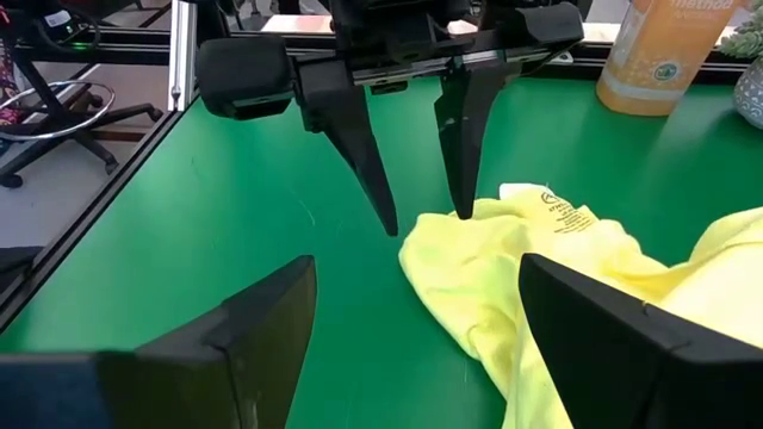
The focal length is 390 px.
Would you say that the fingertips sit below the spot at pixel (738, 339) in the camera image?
no
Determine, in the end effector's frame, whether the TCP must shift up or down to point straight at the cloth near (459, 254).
down
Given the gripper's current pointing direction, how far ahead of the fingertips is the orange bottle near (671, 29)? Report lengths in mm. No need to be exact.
289 millimetres
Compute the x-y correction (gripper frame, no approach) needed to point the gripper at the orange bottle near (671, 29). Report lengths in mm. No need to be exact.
254 millimetres to the right, 89 millimetres up
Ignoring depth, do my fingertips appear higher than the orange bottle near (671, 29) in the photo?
no
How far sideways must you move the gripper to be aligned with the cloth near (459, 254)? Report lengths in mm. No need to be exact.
42 millimetres to the right
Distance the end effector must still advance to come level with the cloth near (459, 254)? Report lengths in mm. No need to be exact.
132 millimetres
